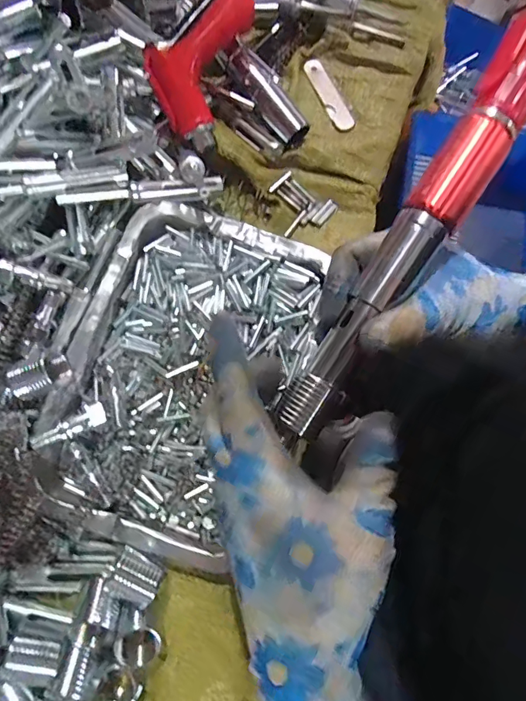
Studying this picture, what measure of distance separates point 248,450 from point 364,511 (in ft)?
0.196

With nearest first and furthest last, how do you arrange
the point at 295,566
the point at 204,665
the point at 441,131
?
the point at 295,566
the point at 204,665
the point at 441,131

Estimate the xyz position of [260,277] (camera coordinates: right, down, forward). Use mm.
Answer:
(-2, -60, 358)

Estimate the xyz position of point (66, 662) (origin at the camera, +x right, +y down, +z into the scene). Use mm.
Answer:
(-128, 204, 290)

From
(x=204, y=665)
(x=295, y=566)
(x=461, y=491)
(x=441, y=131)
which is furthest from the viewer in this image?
(x=441, y=131)

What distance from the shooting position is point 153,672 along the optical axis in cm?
31.0

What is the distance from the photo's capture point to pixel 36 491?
0.307 metres

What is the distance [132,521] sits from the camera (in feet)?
1.026

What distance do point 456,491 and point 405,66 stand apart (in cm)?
40.5

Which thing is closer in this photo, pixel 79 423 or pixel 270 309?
pixel 79 423

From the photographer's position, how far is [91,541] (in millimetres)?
320

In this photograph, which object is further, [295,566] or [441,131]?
[441,131]

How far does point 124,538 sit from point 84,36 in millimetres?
420

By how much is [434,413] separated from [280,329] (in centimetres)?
17.5

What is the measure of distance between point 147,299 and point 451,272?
22.7 cm

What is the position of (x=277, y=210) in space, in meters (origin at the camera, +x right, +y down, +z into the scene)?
(0.014, -0.125, 0.389)

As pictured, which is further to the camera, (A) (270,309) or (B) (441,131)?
(B) (441,131)

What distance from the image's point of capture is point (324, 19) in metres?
0.421

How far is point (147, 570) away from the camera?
30.1 cm

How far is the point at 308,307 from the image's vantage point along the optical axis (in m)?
0.353

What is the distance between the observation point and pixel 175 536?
316 mm

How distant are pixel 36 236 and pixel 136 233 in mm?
78

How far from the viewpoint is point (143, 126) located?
0.385 meters
